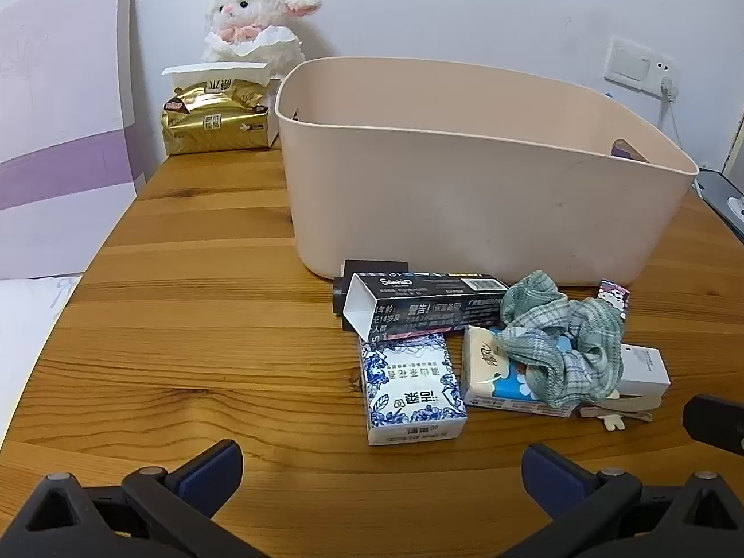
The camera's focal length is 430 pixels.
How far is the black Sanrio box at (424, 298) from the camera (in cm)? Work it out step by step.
Actual size: about 3.4 cm
Endpoints: (424, 273), (425, 334)
Size in the image = sqrt((425 - 424)^2 + (334 - 273)^2) = 61 px
Distance from the camera = focal length * actual size / size in the image = 430 * 3.4 / 61 = 24.0 cm
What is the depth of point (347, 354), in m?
0.253
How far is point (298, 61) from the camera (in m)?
0.489
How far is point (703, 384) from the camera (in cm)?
25.2
